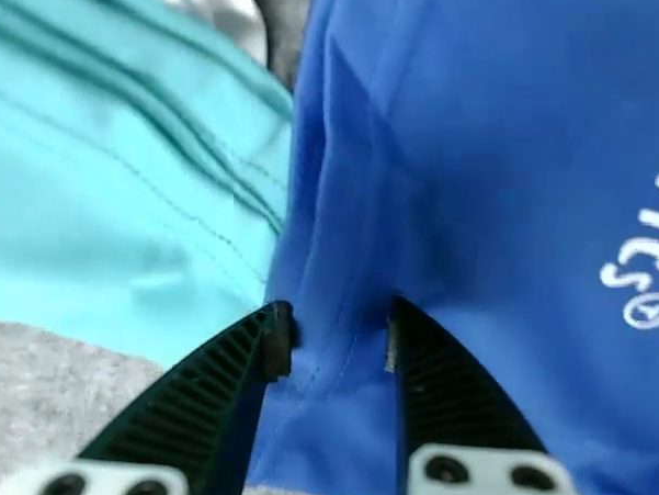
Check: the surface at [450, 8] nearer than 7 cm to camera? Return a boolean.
False
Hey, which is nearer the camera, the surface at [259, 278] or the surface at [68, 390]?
surface at [259, 278]
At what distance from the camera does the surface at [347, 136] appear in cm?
10.4
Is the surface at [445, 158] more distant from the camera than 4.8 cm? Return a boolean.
True
